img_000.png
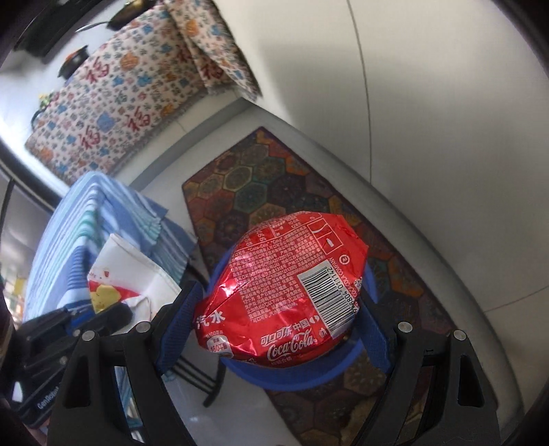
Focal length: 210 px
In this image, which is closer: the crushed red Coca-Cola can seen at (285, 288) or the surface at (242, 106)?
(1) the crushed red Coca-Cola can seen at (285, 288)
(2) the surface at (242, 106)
(1) the crushed red Coca-Cola can seen at (285, 288)
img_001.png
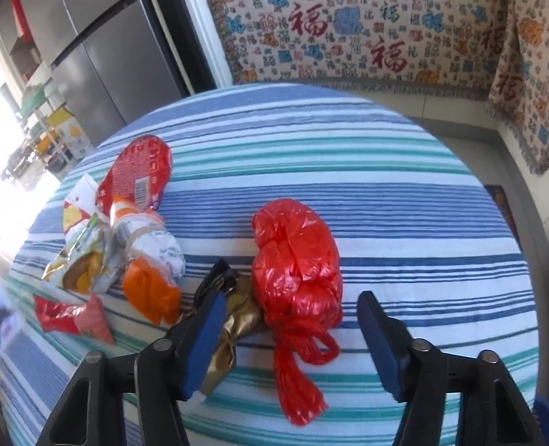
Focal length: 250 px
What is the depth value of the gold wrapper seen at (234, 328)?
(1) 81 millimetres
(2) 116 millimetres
(2) 116 millimetres
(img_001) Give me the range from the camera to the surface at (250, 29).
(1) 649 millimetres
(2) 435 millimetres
(1) 649 millimetres
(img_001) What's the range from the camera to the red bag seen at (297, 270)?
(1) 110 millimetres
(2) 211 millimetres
(1) 110 millimetres
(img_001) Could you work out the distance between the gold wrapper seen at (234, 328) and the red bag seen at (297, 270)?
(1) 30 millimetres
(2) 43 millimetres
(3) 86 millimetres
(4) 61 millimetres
(2) 43 millimetres
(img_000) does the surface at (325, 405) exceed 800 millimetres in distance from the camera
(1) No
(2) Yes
(1) No
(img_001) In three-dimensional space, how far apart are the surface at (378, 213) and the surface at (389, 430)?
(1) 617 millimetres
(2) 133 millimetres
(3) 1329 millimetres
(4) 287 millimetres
(2) 133 millimetres
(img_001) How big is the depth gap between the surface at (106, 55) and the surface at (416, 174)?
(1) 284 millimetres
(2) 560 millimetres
(2) 560 millimetres
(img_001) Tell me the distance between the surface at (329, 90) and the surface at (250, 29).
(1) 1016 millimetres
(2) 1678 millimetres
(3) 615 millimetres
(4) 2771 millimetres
(3) 615 millimetres
